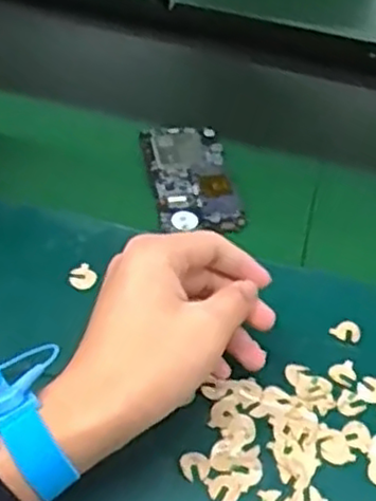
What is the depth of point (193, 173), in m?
0.601
